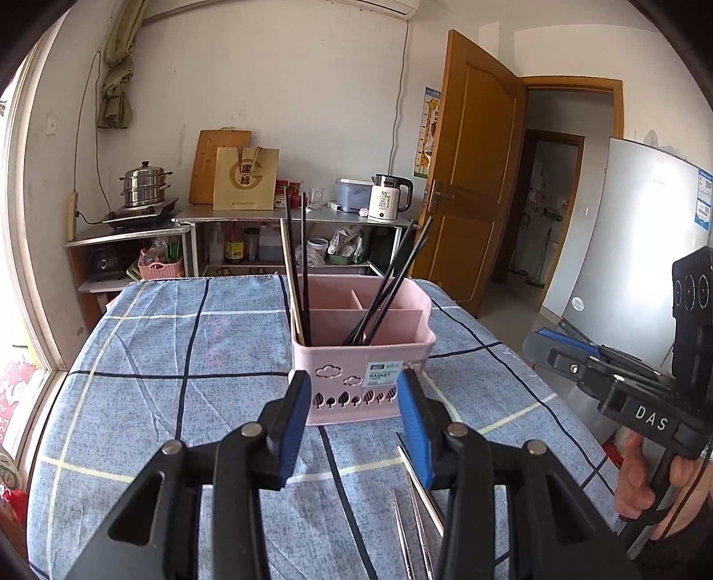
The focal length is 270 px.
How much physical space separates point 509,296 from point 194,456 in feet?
10.677

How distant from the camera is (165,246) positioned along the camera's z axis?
3.391 feet

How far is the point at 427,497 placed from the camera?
0.216 metres

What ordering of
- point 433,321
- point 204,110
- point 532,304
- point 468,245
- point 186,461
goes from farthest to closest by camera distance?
point 532,304, point 468,245, point 204,110, point 433,321, point 186,461

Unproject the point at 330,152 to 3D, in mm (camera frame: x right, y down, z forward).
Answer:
(-133, -918, 1445)

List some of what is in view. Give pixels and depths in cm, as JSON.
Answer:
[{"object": "blue checked tablecloth", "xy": [178, 357], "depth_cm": 32.8}, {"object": "pink plastic basket", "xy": [363, 357], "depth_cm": 25.6}]

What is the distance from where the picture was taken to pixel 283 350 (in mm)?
386

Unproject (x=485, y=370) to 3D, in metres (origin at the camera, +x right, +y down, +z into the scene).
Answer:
(0.219, 0.105, 0.405)

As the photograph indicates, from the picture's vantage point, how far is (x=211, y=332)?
393 mm

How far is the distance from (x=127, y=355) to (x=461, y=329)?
58.7 cm

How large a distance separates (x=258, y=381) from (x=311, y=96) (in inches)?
63.18

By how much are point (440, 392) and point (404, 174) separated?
1663mm

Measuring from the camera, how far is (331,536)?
0.174 m

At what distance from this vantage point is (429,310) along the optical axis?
0.293 metres

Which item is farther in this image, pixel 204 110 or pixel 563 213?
pixel 563 213

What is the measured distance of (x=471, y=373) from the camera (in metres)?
0.395

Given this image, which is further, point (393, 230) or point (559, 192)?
point (559, 192)

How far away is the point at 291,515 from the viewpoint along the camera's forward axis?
7.29 inches
